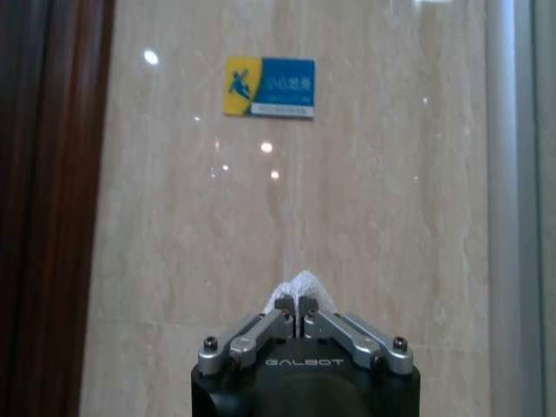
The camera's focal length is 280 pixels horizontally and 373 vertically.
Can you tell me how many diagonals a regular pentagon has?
A regular pentagon has five diagonals.
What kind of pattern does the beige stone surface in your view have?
It has soft, streaky veining in slightly darker and lighter shades of beige.
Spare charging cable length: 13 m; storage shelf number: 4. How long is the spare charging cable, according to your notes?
13 m
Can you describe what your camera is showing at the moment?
I see a glossy beige stone surface with a small blue and yellow sign on it and several bright light reflections. Dark reddish-brown wood runs along the left edge and a grey strip along the right. At the bottom is my black and silver gripper, with something white and cloth-like at its fingertips.
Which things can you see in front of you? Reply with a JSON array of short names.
["blue and yellow sign", "beige stone surface", "dark wood trim", "grey strip", "white cloth-like material", "robot gripper"]
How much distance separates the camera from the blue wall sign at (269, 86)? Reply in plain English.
Relative to the camera, the blue wall sign at (269, 86) sits at a depth of 383 millimeters.
